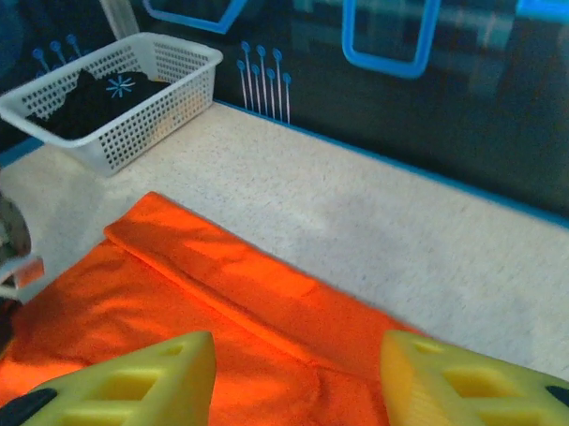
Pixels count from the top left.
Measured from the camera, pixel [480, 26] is 43.4 cm away.
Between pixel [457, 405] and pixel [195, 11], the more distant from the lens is pixel [195, 11].
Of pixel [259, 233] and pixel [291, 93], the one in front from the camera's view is pixel [259, 233].
